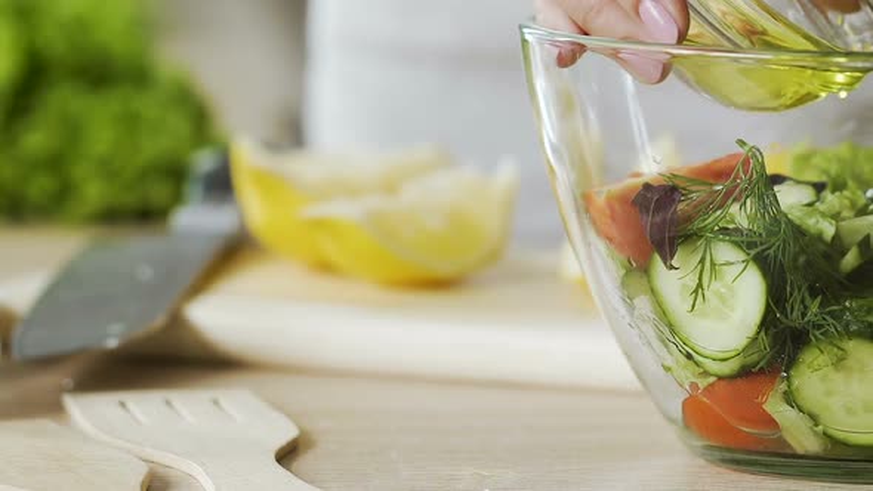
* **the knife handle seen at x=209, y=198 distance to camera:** 1.061 m
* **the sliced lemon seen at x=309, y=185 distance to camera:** 0.991 m
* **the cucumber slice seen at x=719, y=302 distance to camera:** 0.678 m
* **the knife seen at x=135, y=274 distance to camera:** 0.930 m
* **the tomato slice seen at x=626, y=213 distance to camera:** 0.699 m
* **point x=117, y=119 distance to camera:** 1.226 m
